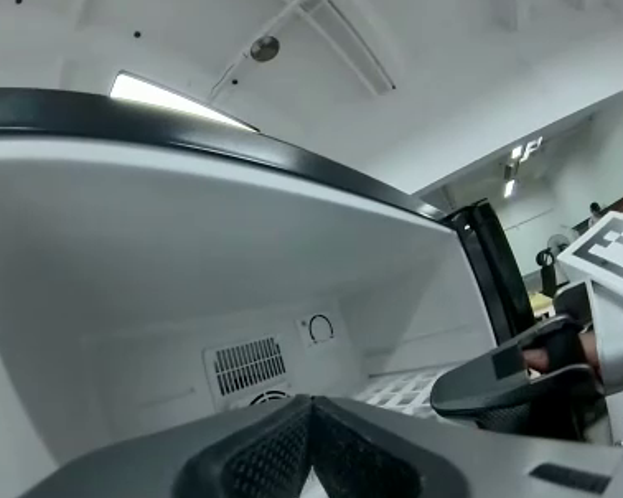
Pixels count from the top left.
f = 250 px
Of point (91, 216) and point (223, 253), the one farther from the camera is point (223, 253).
Looking through the camera, point (475, 192) is about 528 cm away.
The depth of point (226, 99) is 245 cm.
